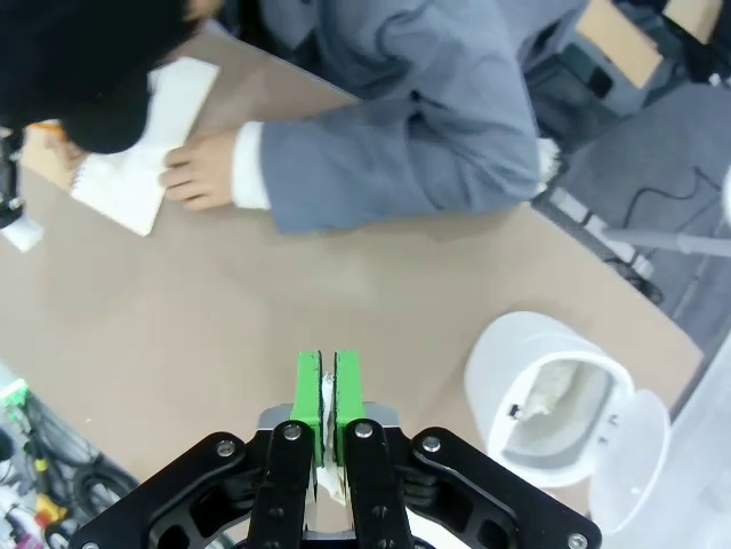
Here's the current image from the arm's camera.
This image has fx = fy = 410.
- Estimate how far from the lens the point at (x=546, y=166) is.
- 114.4 cm.
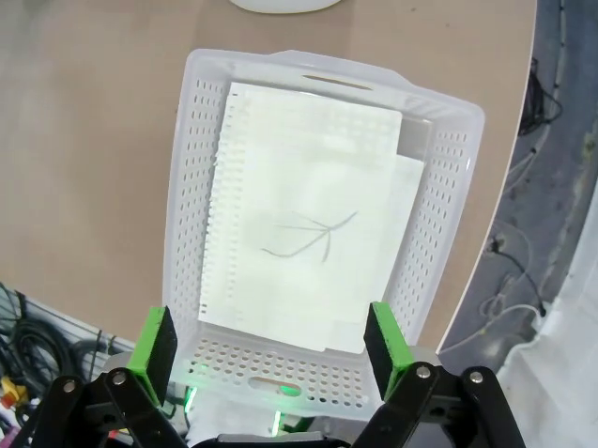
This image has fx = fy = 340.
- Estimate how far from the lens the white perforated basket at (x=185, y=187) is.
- 25.2 cm.
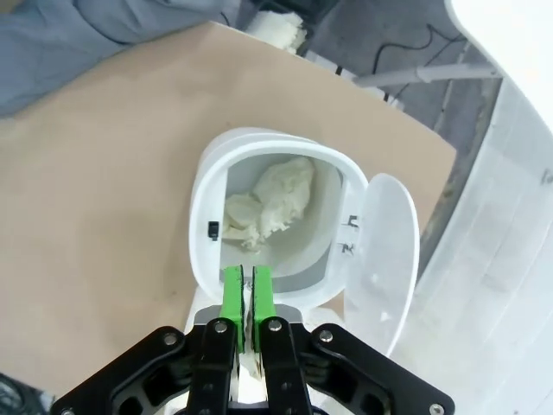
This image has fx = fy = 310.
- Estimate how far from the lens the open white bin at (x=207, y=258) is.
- 21.5 cm.
